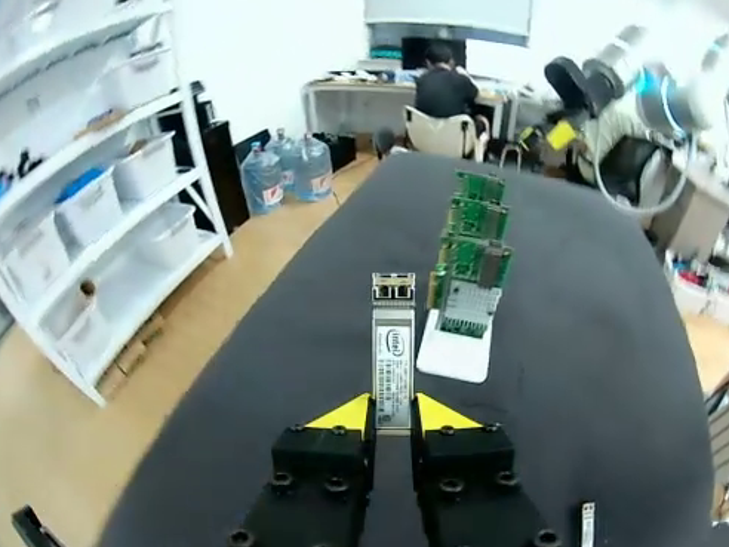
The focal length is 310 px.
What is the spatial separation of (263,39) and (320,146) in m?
1.11

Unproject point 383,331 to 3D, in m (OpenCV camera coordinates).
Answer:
(0.007, 0.023, 0.123)

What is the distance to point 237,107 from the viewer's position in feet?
6.43

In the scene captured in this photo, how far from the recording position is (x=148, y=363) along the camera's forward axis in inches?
46.34

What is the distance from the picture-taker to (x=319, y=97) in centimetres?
271.9

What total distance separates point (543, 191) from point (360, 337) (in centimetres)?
58.3

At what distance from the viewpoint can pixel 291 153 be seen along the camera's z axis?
6.655 feet

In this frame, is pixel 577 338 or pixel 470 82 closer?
pixel 577 338

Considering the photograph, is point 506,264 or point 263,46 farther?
point 263,46

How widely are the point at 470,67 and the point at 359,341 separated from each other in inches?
123.05

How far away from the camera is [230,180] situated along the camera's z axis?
177.0cm

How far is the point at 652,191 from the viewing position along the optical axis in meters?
1.80

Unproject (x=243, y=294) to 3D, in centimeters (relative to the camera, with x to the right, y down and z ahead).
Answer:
(-61.6, 10.3, 150.5)

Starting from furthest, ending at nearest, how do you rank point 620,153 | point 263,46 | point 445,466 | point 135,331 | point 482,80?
point 482,80, point 263,46, point 620,153, point 135,331, point 445,466

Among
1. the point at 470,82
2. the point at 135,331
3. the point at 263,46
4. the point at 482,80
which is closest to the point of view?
the point at 135,331

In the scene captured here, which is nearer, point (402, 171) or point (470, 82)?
point (402, 171)

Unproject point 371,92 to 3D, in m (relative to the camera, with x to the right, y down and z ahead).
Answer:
(0.034, -1.952, 2.968)

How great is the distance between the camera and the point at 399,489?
0.23m

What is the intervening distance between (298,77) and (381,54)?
1053 mm

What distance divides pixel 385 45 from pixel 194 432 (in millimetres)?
3678

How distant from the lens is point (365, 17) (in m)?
2.57

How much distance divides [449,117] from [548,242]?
159.3cm

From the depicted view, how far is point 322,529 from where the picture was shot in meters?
0.05
